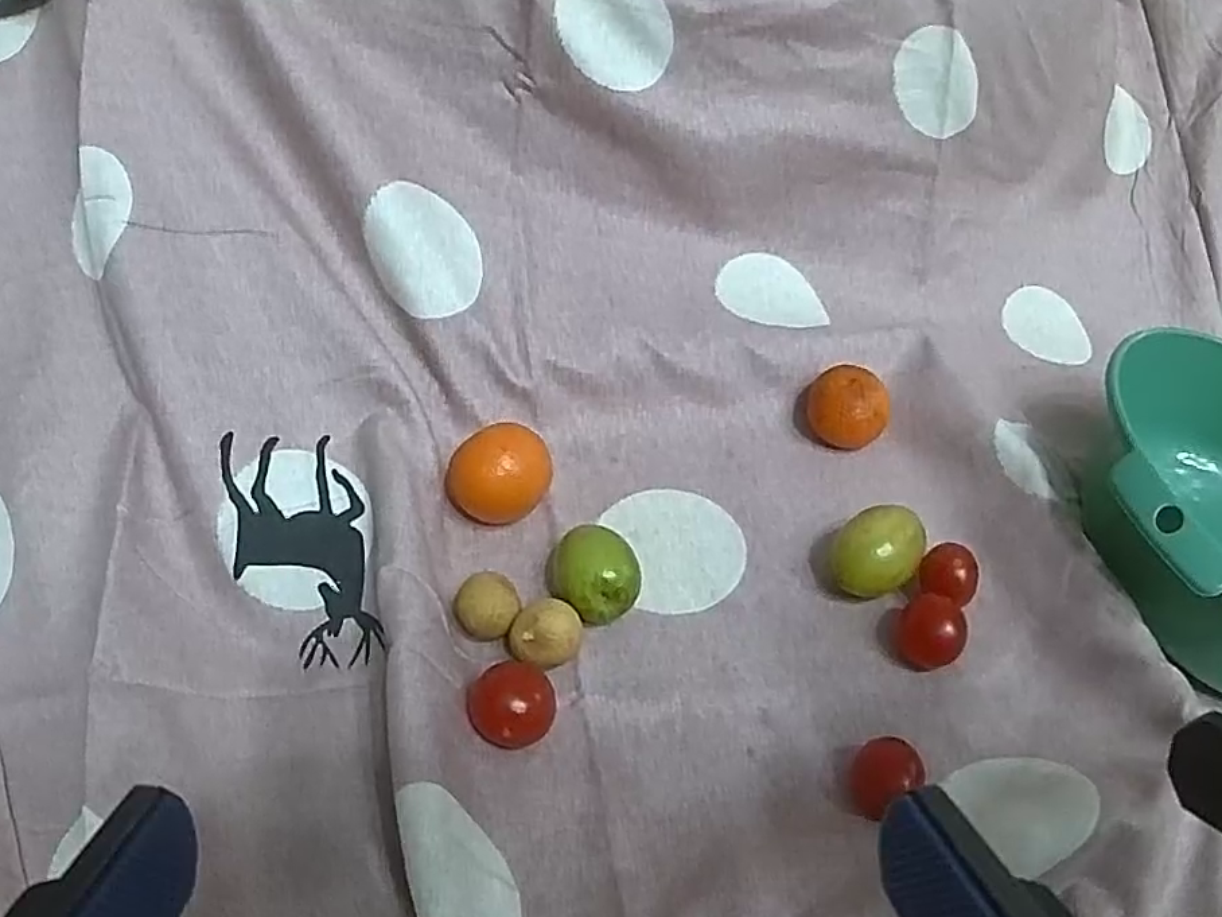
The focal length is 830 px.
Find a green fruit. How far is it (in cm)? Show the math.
Position in the image: (594, 575)
Opposite edges: (559, 541), (631, 604)
Size in pixels = √((631 - 559)² + (604 - 541)²) = 96 px
Physical size ≈ 3.7 cm
Depth = focal length · physical size / size in pixels = 830 · 3.7 / 96 = 32.0 cm
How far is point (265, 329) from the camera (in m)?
0.339
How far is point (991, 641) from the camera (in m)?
0.300
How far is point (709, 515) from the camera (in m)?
0.360
